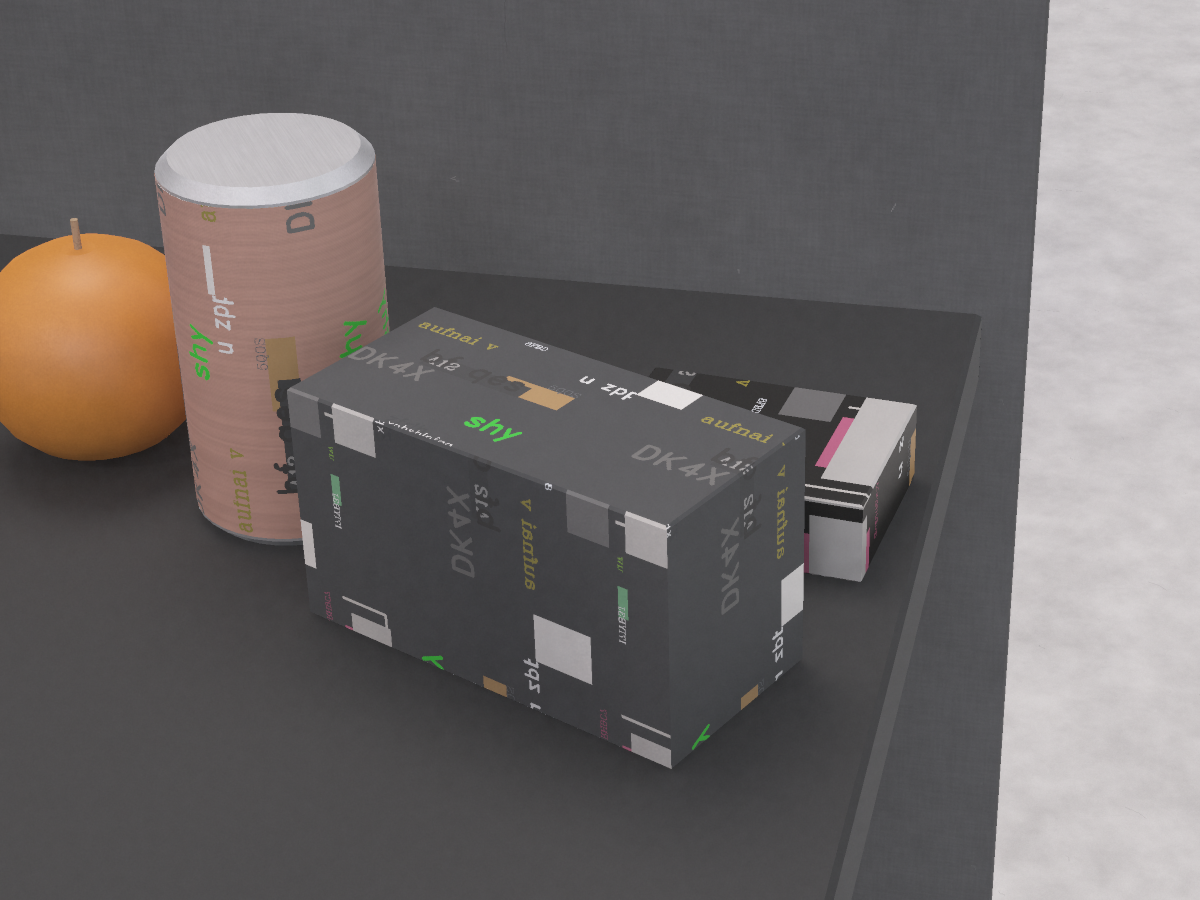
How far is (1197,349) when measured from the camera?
8.338ft

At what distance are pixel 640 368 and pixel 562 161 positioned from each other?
0.565 feet

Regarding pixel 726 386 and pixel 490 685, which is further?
pixel 726 386

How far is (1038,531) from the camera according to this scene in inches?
88.02

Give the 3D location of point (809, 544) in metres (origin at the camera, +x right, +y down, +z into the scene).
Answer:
(0.063, 0.029, 0.731)

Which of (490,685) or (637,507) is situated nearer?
(637,507)

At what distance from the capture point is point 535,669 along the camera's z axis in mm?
671

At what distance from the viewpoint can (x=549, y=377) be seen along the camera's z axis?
688 millimetres

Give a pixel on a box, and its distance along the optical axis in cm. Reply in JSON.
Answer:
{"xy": [554, 528], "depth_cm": 64.2}

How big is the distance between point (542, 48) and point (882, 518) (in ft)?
1.035

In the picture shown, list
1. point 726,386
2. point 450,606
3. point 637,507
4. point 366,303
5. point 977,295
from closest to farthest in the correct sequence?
point 637,507 < point 450,606 < point 366,303 < point 726,386 < point 977,295

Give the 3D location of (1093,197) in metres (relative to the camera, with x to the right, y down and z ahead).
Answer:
(0.590, -0.302, 2.890)

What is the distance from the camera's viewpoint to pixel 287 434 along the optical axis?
736mm

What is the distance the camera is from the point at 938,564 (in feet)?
3.448

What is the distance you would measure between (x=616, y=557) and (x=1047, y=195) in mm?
2353

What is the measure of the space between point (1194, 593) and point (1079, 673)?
6.68 inches

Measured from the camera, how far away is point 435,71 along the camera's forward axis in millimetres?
995

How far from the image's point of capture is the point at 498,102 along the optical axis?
0.995 meters
